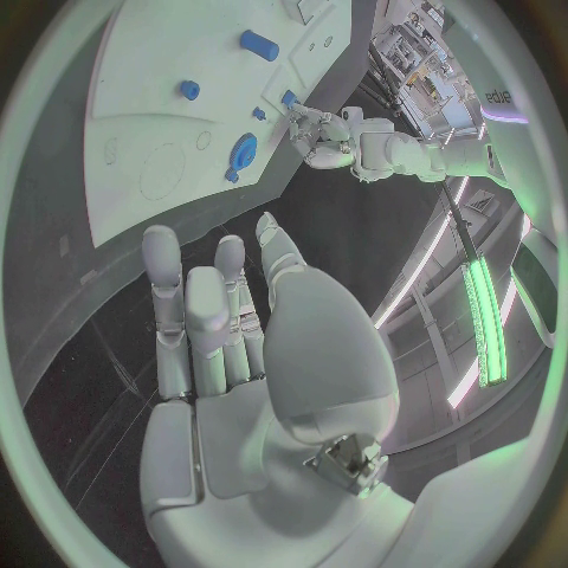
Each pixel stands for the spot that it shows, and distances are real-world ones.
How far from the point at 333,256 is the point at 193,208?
1.053 meters

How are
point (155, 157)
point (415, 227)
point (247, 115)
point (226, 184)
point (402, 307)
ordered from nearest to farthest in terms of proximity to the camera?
point (155, 157) < point (247, 115) < point (226, 184) < point (415, 227) < point (402, 307)

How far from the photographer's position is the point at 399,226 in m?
0.972

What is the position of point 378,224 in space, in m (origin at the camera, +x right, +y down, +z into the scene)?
(0.726, -0.350, 1.003)

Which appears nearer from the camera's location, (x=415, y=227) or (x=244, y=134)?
(x=244, y=134)

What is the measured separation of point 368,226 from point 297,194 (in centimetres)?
54.8

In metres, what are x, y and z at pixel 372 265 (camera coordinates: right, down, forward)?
(0.720, -0.113, 1.103)

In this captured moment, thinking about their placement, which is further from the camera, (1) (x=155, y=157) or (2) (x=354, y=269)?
(2) (x=354, y=269)

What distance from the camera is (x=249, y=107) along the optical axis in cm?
17.9

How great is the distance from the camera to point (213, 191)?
0.875 ft

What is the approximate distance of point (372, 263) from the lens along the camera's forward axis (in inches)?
43.22

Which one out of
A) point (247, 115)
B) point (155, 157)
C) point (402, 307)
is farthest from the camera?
point (402, 307)

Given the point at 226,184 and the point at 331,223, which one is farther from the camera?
the point at 331,223

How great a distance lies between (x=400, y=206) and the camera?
0.925 m

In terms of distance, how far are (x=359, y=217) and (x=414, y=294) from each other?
1.740m

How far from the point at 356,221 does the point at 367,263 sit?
0.270 meters

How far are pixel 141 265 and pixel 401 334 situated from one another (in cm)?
283.3

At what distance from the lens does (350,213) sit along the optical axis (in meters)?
1.024

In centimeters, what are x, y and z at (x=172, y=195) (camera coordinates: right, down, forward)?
(-14.8, -9.8, 18.0)

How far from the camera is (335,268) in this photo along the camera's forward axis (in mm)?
1172

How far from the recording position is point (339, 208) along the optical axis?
40.55 inches

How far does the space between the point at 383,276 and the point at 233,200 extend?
3.956 feet

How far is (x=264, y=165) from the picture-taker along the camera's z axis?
38.0 cm
